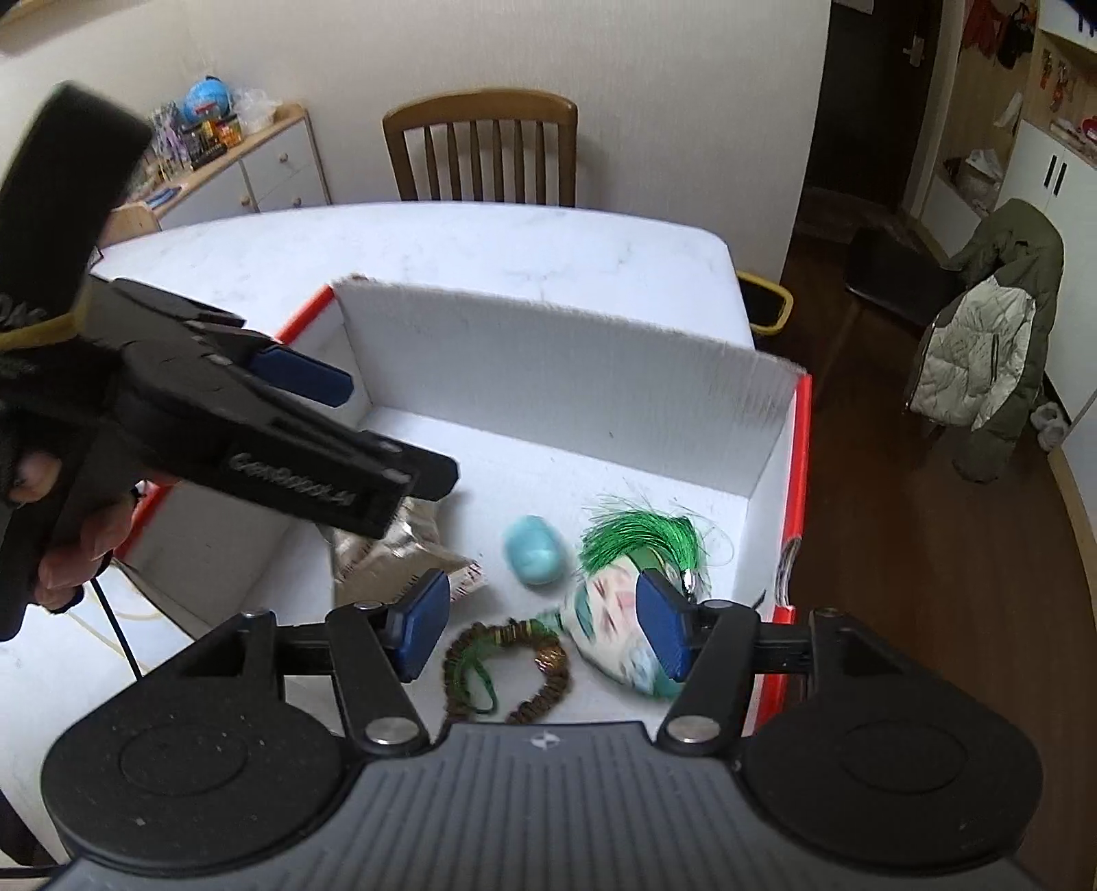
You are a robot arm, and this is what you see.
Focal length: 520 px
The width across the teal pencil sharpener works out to three centimetres.
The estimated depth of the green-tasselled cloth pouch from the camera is twenty-two centimetres.
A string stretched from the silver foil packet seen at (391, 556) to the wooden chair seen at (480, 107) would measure one hundred seven centimetres.
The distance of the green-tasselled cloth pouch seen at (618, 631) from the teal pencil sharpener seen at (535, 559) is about seven centimetres.
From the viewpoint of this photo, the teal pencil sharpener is twenty-seven centimetres away.
